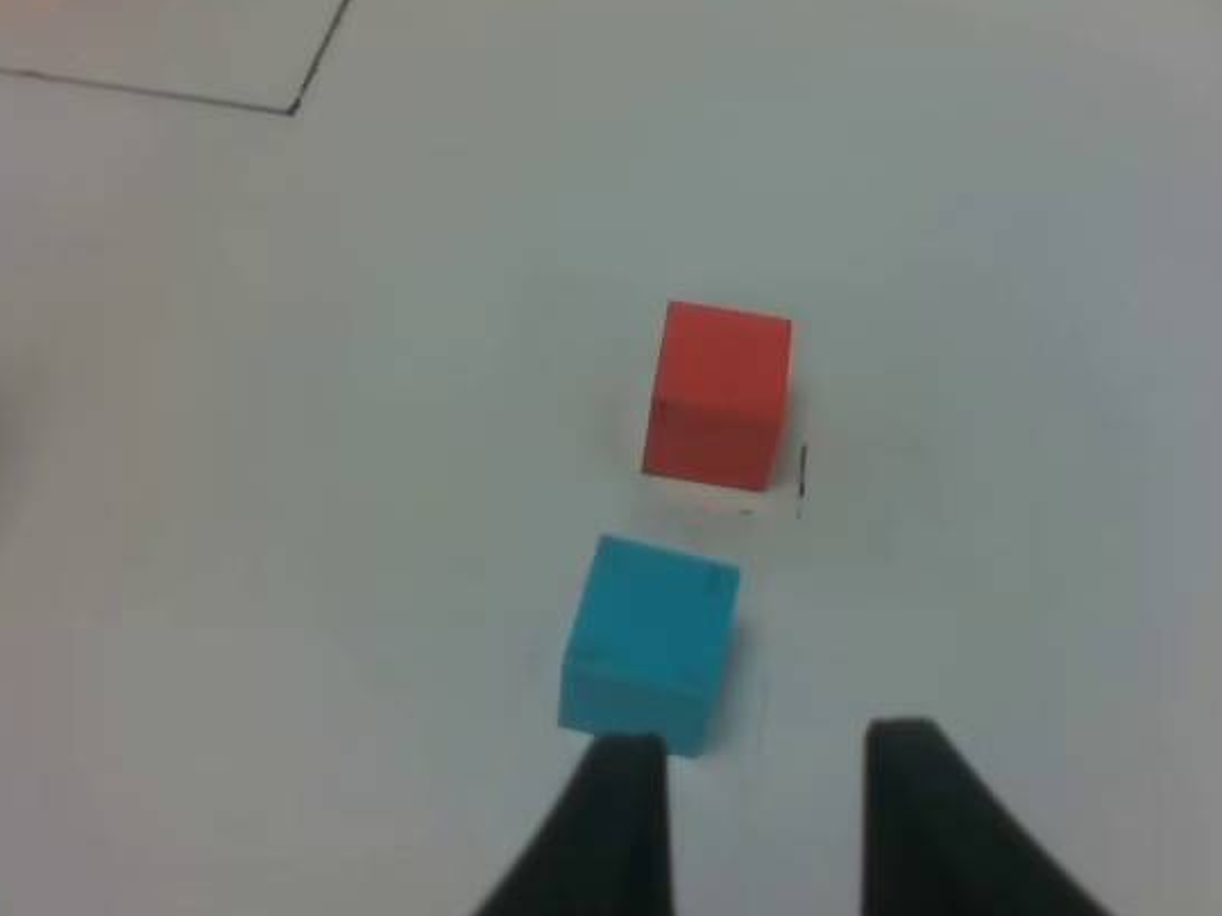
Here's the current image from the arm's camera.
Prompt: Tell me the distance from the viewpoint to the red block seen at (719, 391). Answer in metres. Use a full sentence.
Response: The camera sees the red block seen at (719, 391) at a depth of 0.407 metres.

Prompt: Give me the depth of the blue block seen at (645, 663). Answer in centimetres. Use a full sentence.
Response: The blue block seen at (645, 663) is at a depth of 35.5 centimetres.

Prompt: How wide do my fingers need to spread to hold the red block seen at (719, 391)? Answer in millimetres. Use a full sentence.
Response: Measured across, the red block seen at (719, 391) comes to 39 millimetres.

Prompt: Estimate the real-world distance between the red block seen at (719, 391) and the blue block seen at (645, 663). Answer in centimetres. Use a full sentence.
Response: The real-world distance between the red block seen at (719, 391) and the blue block seen at (645, 663) is approximately 9.1 centimetres.

